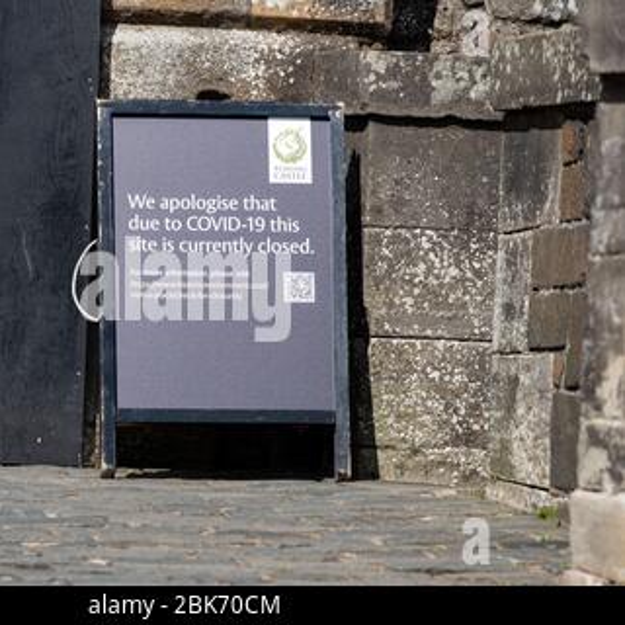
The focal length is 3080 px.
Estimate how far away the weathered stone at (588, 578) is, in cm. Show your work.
Edges: (559, 580), (611, 582)
Real size ≈ 11.4 cm
Size in the image = √((611 − 559)² + (582 − 580)²) = 52 px
Depth = focal length × real size / size in the image = 3080 × 11.4 / 52 = 675.2 cm
